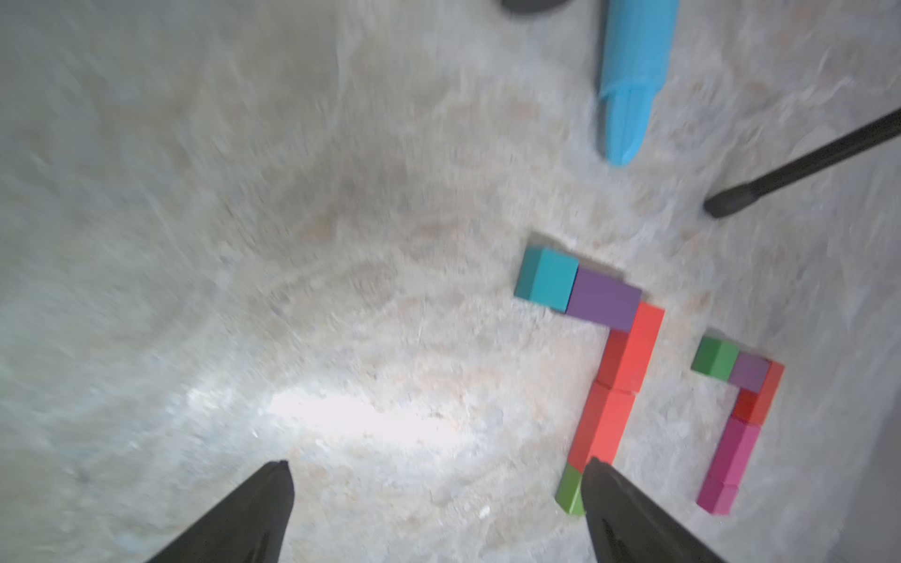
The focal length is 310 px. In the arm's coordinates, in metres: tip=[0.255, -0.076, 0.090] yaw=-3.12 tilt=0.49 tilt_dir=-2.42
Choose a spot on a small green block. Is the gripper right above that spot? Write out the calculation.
Small green block: pixel (570, 483)
Where the gripper would land: (384, 372)
Gap right in the image ≈ 0.130 m
Gap up in the image ≈ -0.095 m
Image right, in the arm's axes = (cos(yaw), sin(yaw)) = (cos(-3.12), sin(-3.12)) = (-1.000, -0.022)
Image up, in the arm's axes = (-sin(yaw), cos(yaw)) = (0.022, -1.000)
Move = gap right * image right + gap up * image up = 0.130 * (-1.000, -0.022) + (-0.095) * (0.022, -1.000) = (-0.132, 0.092) m
Goal = tip + move = (0.255, -0.076) + (-0.132, 0.092) = (0.123, 0.016) m
Distance to move = sqrt((-0.132)^2 + 0.092^2) = 0.161 m
Lined up (within 0.02 m)? 0.161 >= 0.02, so no
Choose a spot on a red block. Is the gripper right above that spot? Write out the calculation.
Red block: pixel (630, 346)
Where the gripper would land: (384, 372)
Gap right in the image ≈ 0.164 m
Gap up in the image ≈ -0.002 m
Image right, in the arm's axes = (cos(yaw), sin(yaw)) = (cos(-3.12), sin(-3.12)) = (-1.000, -0.022)
Image up, in the arm's axes = (-sin(yaw), cos(yaw)) = (0.022, -1.000)
Move = gap right * image right + gap up * image up = 0.164 * (-1.000, -0.022) + (-0.002) * (0.022, -1.000) = (-0.164, -0.002) m
Goal = tip + move = (0.255, -0.076) + (-0.164, -0.002) = (0.091, -0.078) m
Distance to move = sqrt((-0.164)^2 + (-0.002)^2) = 0.164 m
Lined up (within 0.02 m)? 0.164 >= 0.02, so no
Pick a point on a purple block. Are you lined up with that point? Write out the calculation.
Purple block: pixel (605, 301)
Where the gripper would land: (384, 372)
Gap right in the image ≈ 0.136 m
Gap up in the image ≈ 0.029 m
Image right, in the arm's axes = (cos(yaw), sin(yaw)) = (cos(-3.12), sin(-3.12)) = (-1.000, -0.022)
Image up, in the arm's axes = (-sin(yaw), cos(yaw)) = (0.022, -1.000)
Move = gap right * image right + gap up * image up = 0.136 * (-1.000, -0.022) + 0.029 * (0.022, -1.000) = (-0.135, -0.032) m
Goal = tip + move = (0.255, -0.076) + (-0.135, -0.032) = (0.120, -0.108) m
Distance to move = sqrt((-0.135)^2 + (-0.032)^2) = 0.139 m
Lined up (within 0.02 m)? 0.139 >= 0.02, so no
